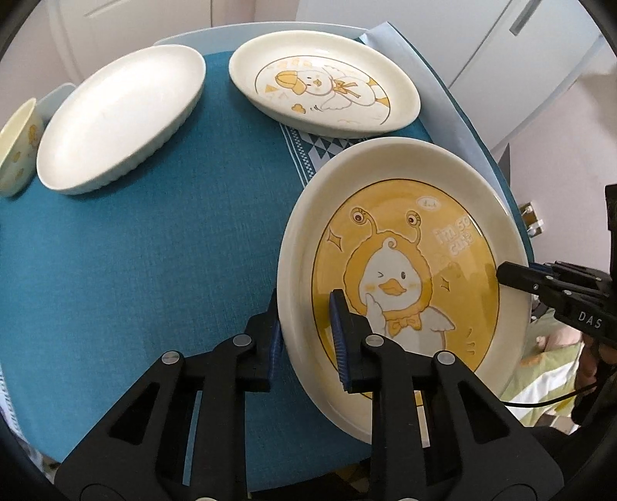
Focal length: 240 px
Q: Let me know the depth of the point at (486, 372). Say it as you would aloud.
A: twelve centimetres
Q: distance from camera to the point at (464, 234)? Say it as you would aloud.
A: fifteen centimetres
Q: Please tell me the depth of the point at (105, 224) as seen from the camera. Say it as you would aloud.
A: twelve centimetres
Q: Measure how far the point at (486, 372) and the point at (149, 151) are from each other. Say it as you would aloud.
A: twenty-nine centimetres
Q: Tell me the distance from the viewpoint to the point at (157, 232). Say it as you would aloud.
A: thirteen centimetres
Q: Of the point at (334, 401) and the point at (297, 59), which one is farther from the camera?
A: the point at (297, 59)
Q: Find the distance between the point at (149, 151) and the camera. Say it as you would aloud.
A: thirteen centimetres
